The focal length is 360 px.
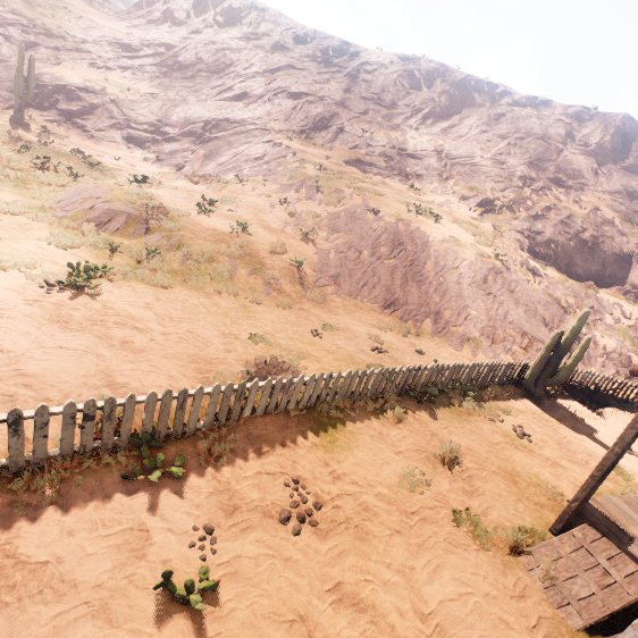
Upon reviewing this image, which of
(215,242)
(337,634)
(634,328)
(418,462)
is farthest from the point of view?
(634,328)

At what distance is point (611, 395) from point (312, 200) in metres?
16.5

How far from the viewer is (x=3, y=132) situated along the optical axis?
21563mm

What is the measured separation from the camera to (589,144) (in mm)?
36292

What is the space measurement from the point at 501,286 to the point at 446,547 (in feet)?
46.7

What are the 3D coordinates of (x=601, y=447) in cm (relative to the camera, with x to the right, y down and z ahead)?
(838, 382, 1062)

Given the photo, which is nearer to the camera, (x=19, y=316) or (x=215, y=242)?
(x=19, y=316)

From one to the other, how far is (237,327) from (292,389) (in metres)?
3.12

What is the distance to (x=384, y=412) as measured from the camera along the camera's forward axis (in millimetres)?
8265

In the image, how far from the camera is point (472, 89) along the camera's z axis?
40.6 metres

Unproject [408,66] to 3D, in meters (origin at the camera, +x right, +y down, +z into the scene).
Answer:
(10.64, -30.11, 42.81)

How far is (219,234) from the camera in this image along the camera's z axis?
1449 cm

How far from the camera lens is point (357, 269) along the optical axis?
1622 centimetres

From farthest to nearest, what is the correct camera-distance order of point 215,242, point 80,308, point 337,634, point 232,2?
point 232,2
point 215,242
point 80,308
point 337,634

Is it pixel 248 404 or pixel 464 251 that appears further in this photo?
pixel 464 251

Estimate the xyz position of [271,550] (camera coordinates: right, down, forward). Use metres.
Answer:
(-0.63, 3.12, 4.95)

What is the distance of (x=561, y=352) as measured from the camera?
11.8m

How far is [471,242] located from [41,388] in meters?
19.2

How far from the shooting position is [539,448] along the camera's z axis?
9357mm

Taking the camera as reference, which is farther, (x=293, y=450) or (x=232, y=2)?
(x=232, y=2)

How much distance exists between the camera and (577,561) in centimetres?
567

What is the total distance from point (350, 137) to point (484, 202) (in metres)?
13.3

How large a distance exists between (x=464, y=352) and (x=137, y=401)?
11.9 meters
